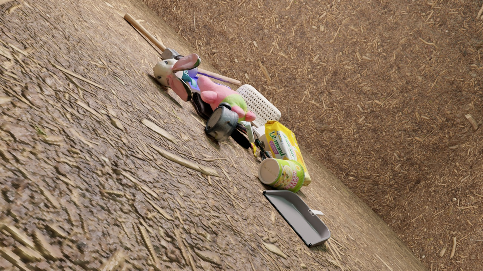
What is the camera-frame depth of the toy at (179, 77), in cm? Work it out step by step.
Opposite edges: (186, 55), (186, 101)
True span across the view ≈ 13.1 cm
Apparent span = 101 - 55 = 46 px
Focal length ≈ 350 px
Depth = focal length * true span / apparent span = 350 * 13.1 / 46 = 99.7 cm
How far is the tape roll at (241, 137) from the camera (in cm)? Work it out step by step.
Opposite edges: (233, 130), (250, 147)
True span across the view ≈ 7.8 cm
Apparent span = sqrt((250 - 233)^2 + (147 - 130)^2) = 24 px
Depth = focal length * true span / apparent span = 350 * 7.8 / 24 = 113.8 cm
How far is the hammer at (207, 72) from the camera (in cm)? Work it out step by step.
Opposite edges: (174, 56), (238, 85)
True span across the view ≈ 27.7 cm
Apparent span = sqrt((238 - 174)^2 + (85 - 56)^2) = 70 px
Depth = focal length * true span / apparent span = 350 * 27.7 / 70 = 138.5 cm
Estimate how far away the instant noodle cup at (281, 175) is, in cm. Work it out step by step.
Opposite edges: (258, 169), (304, 178)
True span across the view ≈ 12.9 cm
Apparent span = sqrt((304 - 258)^2 + (178 - 169)^2) = 47 px
Depth = focal length * true span / apparent span = 350 * 12.9 / 47 = 96.1 cm
